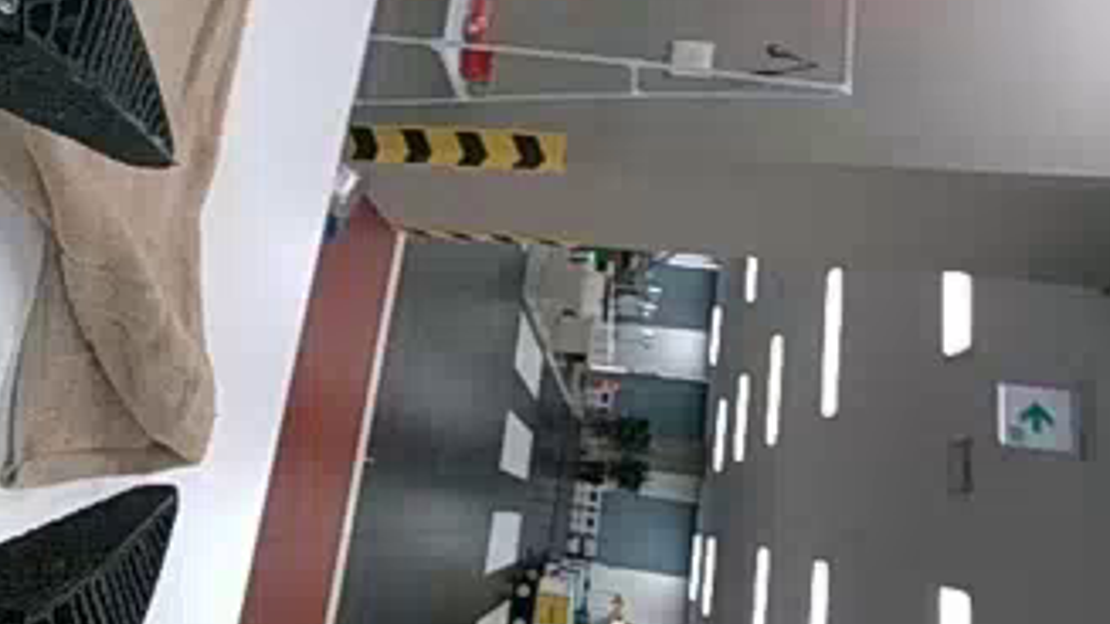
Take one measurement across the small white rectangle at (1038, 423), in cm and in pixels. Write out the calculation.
True size ≈ 22.2 cm
Edge pixels: (1038, 388), (1038, 449)
Apparent size = 449 − 388 = 61 px
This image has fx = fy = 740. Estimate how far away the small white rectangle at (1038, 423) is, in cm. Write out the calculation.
Depth = focal length × true size ÷ apparent size = 740 × 22.2 ÷ 61 = 269.3 cm
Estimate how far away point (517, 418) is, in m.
7.38
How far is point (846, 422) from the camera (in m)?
5.58
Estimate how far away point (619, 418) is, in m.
14.94
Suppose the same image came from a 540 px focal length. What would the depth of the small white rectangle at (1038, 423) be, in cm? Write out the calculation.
Depth = focal length × true size ÷ apparent size = 540 × 22.2 ÷ 61 = 196.5 cm
